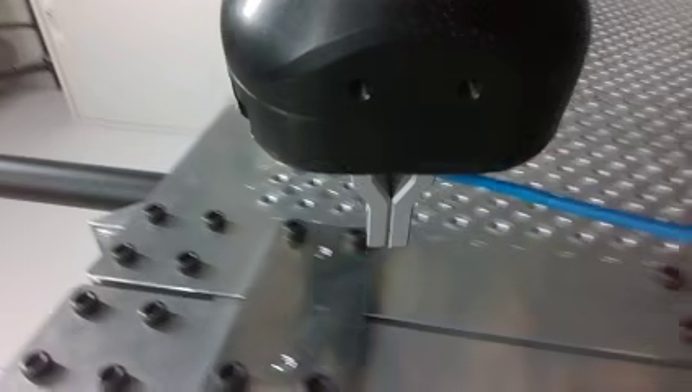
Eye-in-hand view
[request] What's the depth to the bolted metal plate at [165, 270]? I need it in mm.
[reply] around 220 mm
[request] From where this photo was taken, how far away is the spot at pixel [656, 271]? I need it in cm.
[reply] around 22.5 cm
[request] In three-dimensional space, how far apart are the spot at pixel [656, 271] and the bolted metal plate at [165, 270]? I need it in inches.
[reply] around 8.7 in
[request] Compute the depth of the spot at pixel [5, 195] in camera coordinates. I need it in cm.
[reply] around 33.0 cm
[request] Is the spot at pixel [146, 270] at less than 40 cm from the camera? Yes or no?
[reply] yes
